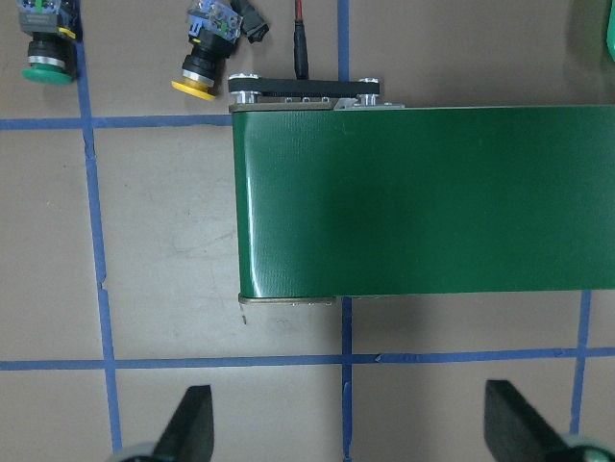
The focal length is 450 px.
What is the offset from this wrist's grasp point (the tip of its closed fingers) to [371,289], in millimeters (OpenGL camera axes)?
(37, 12, -202)

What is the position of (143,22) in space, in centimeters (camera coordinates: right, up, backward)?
(-15.0, 18.9, -40.1)

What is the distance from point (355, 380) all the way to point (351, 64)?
1.014ft

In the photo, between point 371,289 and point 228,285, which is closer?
point 371,289

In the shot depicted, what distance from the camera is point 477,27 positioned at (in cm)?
40.2

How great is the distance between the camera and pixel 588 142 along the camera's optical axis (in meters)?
0.35

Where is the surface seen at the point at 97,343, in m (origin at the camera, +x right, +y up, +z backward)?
(-0.213, -0.111, -0.447)

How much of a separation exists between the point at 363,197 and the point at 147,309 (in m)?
0.24

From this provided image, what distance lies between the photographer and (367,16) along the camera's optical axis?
399mm

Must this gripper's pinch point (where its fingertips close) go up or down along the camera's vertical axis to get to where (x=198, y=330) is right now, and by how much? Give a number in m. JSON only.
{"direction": "down", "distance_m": 0.040}

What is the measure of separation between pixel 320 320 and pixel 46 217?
0.928 ft

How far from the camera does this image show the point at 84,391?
0.46 meters

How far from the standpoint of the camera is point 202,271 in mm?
436

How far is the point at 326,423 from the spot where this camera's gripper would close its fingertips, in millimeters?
334

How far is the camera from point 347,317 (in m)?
0.44

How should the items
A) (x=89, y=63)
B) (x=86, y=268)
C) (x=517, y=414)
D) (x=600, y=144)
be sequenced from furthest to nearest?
1. (x=86, y=268)
2. (x=89, y=63)
3. (x=600, y=144)
4. (x=517, y=414)

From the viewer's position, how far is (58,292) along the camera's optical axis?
438 millimetres

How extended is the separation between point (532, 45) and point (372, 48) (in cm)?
14.7

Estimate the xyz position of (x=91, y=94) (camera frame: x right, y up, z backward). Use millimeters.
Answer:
(-201, 127, -410)

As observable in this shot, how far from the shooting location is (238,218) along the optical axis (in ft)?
1.18

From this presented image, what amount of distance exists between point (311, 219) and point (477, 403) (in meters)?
0.28

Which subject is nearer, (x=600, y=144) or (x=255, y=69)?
(x=600, y=144)

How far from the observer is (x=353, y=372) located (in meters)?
0.46

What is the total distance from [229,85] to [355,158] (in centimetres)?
11.3

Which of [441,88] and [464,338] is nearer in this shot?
[441,88]

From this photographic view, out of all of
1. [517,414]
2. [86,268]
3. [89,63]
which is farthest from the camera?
[86,268]

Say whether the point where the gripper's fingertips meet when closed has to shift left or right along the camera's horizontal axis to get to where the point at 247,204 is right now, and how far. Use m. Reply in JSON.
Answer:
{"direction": "left", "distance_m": 0.062}
